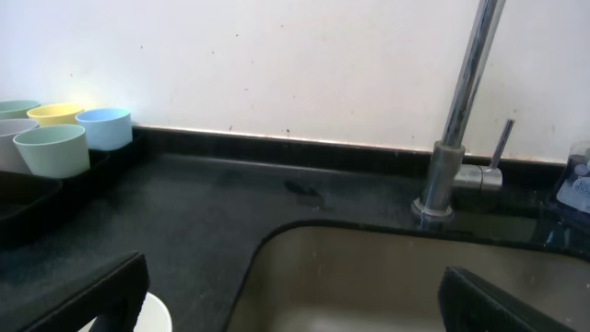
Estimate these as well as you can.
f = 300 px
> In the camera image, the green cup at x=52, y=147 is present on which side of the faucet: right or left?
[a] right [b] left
b
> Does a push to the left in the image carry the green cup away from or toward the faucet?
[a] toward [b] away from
b
